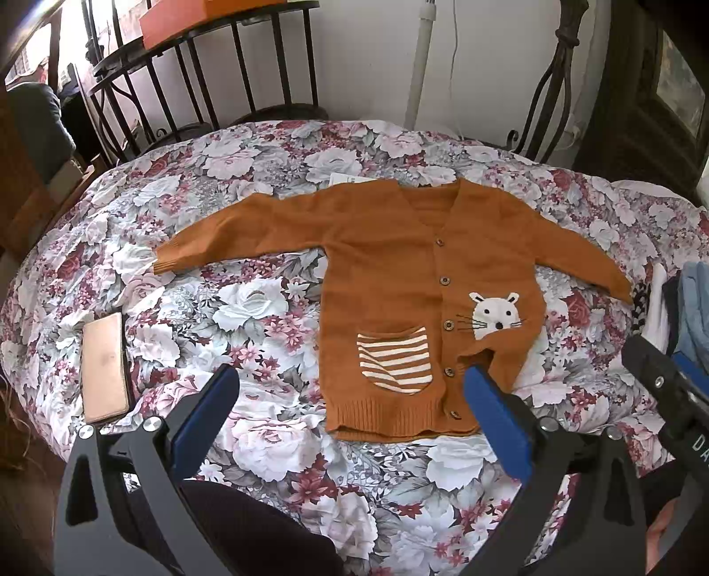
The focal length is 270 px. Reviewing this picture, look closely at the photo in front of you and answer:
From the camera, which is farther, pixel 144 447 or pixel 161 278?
pixel 161 278

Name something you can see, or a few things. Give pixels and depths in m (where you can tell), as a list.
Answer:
- floral bedspread [274,310]: 0.352 m
- tan wallet [103,367]

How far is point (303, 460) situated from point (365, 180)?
0.45 meters

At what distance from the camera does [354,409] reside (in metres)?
0.26

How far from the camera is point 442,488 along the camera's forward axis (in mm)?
200

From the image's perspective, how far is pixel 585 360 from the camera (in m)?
0.29

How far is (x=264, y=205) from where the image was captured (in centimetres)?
42.7

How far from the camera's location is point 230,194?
43.8cm

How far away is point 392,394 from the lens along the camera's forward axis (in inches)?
10.90

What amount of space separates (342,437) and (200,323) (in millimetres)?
244

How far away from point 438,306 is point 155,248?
0.47 m

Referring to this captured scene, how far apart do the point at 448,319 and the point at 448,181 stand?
280 millimetres

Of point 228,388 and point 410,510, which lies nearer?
point 228,388

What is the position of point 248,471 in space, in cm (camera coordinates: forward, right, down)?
(19.8, -9.4, 16.3)

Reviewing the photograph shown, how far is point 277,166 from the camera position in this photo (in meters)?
0.48

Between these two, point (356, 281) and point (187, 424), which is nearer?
point (187, 424)

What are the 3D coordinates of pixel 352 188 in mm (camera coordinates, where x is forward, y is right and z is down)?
(454, 0, -176)

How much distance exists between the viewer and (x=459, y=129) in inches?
35.33
